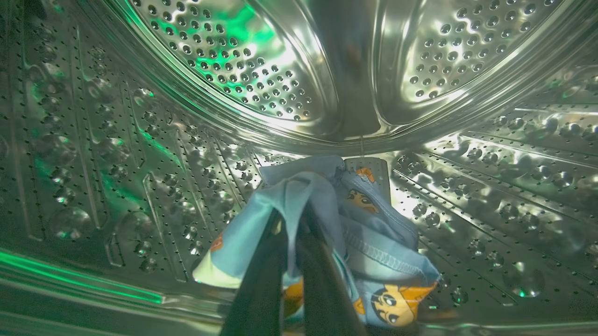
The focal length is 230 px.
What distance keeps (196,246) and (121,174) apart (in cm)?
10.5

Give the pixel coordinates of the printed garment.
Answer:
(382, 247)

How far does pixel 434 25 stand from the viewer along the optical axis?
0.736ft

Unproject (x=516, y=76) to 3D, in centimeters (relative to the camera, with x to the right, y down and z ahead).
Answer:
(24.0, -9.3, 23.9)

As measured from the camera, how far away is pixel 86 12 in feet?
0.740

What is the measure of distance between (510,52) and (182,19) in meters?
0.358

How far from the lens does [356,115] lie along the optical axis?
323mm

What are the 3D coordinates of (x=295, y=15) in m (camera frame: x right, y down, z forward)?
(-0.001, -0.150, 0.233)

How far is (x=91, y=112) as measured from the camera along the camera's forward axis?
0.224 metres

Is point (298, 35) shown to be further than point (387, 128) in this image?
No

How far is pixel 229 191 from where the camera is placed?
11.68 inches

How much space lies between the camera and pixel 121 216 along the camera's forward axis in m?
0.215

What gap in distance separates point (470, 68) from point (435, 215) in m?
0.171

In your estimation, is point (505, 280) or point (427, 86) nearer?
point (505, 280)

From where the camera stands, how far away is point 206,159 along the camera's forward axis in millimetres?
301

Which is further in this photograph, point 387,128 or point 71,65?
point 387,128

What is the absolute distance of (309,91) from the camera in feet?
1.000

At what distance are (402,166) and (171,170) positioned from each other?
29.3 cm
